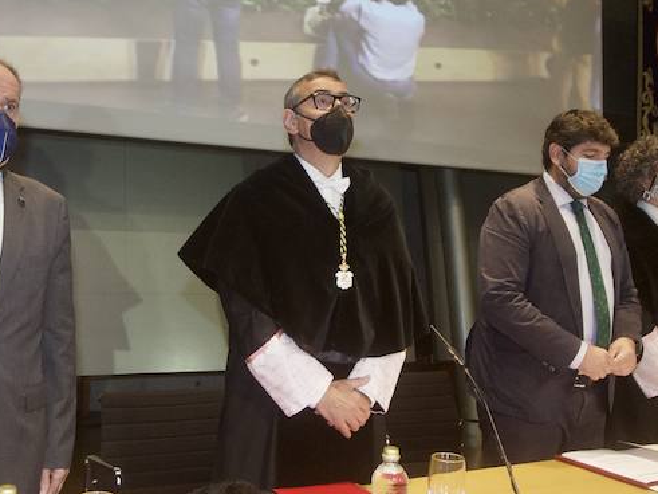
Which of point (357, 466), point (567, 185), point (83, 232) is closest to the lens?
point (357, 466)

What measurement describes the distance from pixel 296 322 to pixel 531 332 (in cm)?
78

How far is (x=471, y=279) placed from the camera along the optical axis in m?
5.92

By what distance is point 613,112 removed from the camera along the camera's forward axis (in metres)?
8.23

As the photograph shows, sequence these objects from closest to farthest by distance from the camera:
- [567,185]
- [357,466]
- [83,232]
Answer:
[357,466] < [567,185] < [83,232]

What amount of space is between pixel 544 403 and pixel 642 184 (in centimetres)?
110

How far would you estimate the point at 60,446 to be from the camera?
2.28m

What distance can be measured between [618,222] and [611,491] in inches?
54.2

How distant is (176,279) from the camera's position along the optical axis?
4891mm

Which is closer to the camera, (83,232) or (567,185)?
(567,185)

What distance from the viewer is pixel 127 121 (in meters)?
3.77

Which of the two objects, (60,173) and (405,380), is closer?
(405,380)

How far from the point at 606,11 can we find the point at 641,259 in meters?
5.38

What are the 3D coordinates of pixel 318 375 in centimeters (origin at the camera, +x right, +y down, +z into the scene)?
(-3, 32, 248)

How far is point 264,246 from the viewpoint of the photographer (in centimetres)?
258

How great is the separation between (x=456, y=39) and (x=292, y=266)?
263 cm

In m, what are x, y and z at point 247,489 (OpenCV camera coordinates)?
(-0.15, 0.41, 1.65)

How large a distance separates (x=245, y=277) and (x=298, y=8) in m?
2.05

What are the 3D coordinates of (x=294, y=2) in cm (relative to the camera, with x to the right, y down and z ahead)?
(-16, -114, 419)

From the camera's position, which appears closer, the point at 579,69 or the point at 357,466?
the point at 357,466

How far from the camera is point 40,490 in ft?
7.31

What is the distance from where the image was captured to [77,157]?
4.71 m

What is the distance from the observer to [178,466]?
2.52 m
